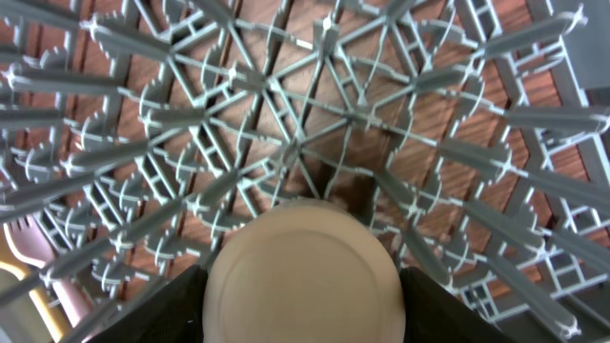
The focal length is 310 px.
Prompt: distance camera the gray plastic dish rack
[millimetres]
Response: It's 240mm away.

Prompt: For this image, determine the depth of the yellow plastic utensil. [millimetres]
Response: Depth: 257mm.

